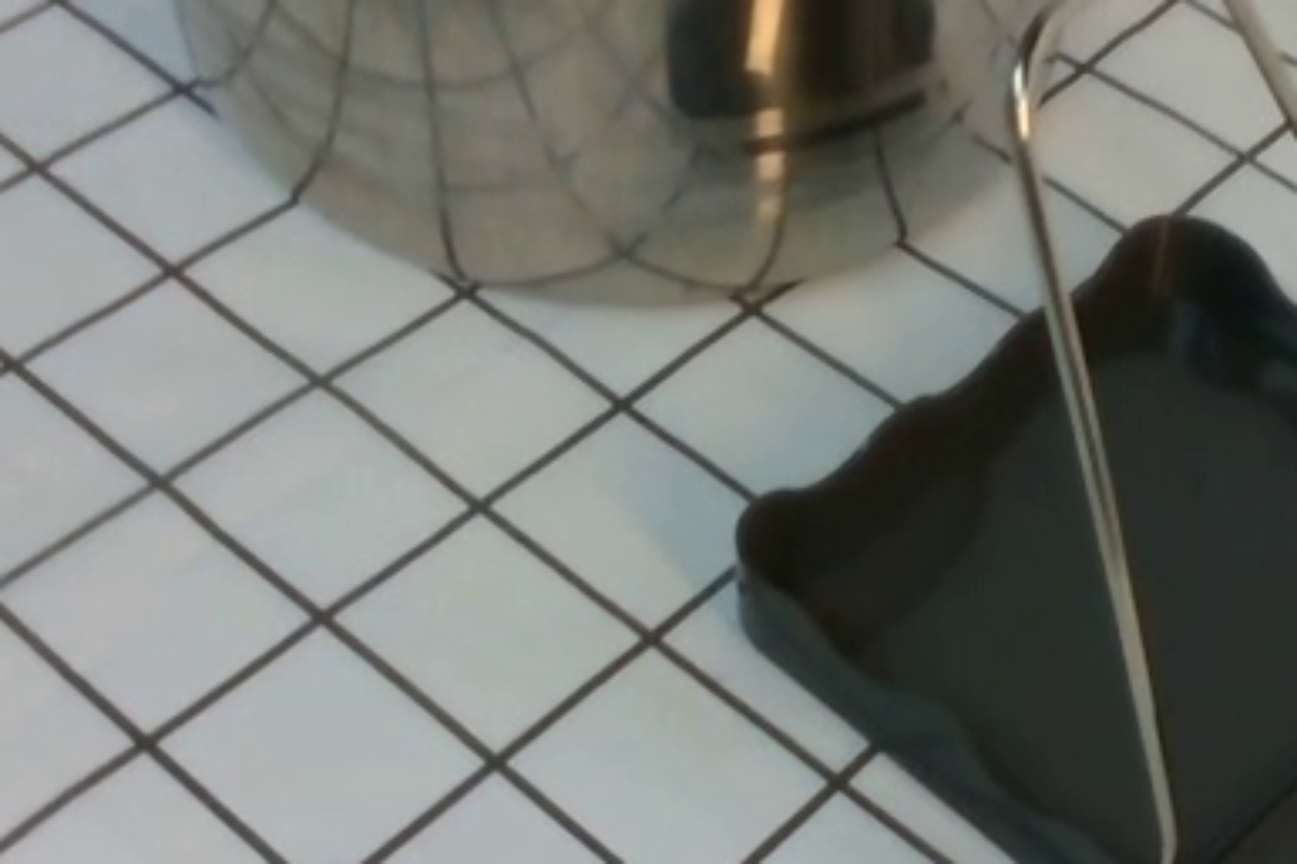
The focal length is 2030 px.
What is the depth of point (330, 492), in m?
0.41
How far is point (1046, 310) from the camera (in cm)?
43.6
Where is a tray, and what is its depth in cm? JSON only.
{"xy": [962, 579], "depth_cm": 40.3}
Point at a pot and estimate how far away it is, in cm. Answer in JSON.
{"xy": [556, 62], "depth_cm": 38.5}
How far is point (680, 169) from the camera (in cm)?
41.1
